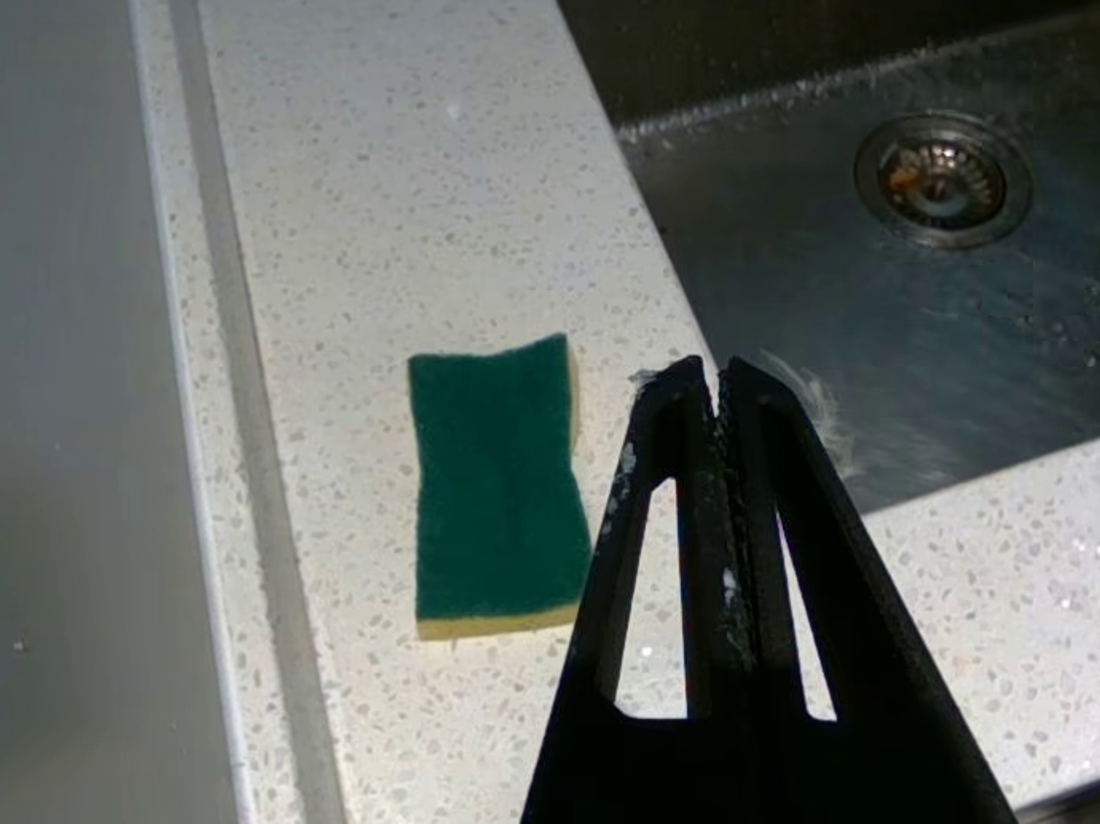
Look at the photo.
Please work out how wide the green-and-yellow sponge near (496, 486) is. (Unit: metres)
Approx. 0.053 m
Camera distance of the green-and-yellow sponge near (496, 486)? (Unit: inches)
Approx. 13.4 in
